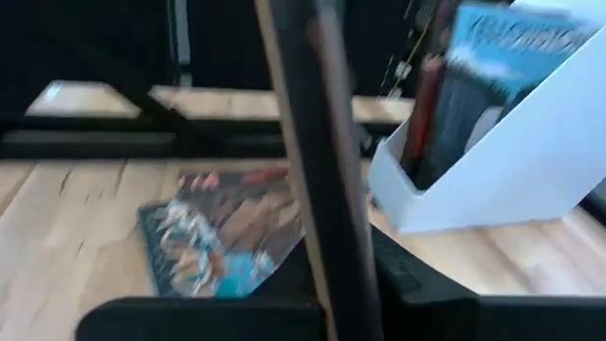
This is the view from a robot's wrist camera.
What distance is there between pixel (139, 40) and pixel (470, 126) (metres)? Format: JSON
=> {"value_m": 1.092}
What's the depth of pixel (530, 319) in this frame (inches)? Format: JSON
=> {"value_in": 1.3}
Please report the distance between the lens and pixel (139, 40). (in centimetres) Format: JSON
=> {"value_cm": 104.7}
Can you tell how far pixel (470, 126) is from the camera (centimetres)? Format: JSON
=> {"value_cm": 31.1}
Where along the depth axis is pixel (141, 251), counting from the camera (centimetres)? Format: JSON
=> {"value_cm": 28.1}
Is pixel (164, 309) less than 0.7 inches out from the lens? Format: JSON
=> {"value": false}
